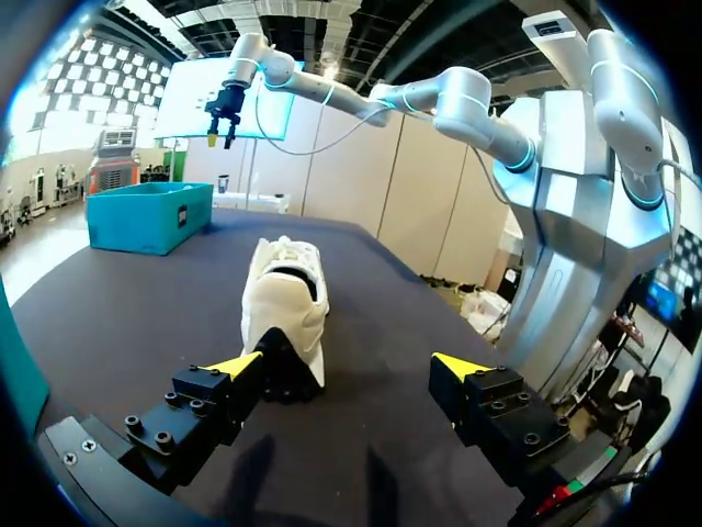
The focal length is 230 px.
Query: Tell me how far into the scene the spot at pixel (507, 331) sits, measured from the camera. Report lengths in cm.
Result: about 62.6 cm
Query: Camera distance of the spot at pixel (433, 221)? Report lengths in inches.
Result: about 94.1 in
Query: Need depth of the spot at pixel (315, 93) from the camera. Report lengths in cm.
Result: about 60.0 cm
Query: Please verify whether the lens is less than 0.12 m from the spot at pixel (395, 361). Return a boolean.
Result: false
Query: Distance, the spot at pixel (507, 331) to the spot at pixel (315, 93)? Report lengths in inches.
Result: about 39.8 in
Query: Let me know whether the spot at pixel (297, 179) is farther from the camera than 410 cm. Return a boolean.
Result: false
